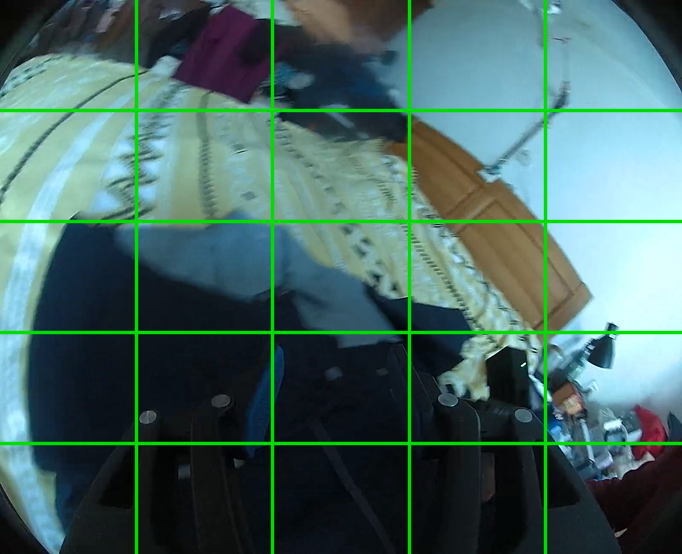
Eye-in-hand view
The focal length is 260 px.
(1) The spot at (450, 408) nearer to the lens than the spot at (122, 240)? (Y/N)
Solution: Y
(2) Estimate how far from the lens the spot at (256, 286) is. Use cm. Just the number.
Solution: 30.7
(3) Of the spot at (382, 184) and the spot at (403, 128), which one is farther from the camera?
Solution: spot at (403, 128)
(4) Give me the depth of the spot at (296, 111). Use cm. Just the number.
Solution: 97.9
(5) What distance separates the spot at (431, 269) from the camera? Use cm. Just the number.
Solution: 76.4
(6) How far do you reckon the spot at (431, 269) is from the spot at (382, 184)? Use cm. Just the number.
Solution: 39.7
